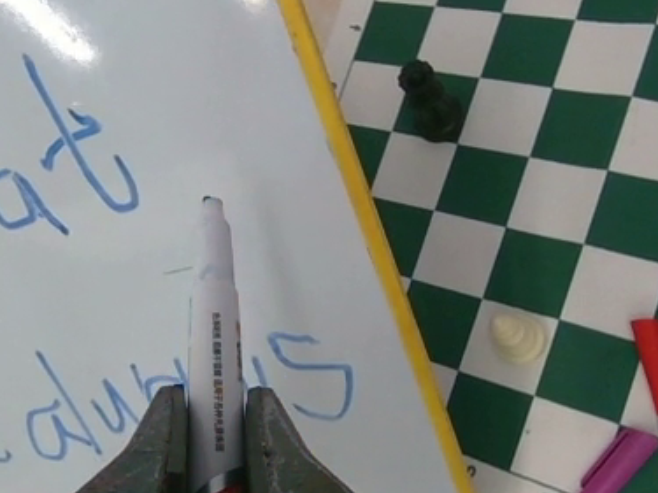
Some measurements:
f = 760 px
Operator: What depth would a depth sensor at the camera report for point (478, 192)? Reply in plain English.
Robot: The depth of point (478, 192) is 39.4 cm.
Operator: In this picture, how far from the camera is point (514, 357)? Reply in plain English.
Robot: The z-distance from the camera to point (514, 357) is 35.8 cm.
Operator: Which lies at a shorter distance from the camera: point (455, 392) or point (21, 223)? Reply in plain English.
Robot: Out of point (455, 392) and point (21, 223), closest to the camera is point (21, 223).
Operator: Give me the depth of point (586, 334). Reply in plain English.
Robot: The distance between the camera and point (586, 334) comes out to 35.7 cm.
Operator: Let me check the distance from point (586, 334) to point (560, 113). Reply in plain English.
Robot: Between point (586, 334) and point (560, 113), the distance is 11.0 cm.
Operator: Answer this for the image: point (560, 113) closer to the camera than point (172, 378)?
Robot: no
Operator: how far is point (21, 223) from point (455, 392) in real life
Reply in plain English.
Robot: The actual distance between point (455, 392) and point (21, 223) is close to 21.7 cm.
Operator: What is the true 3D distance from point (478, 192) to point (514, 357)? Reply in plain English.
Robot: The straight-line distance between point (478, 192) and point (514, 357) is 8.7 cm.
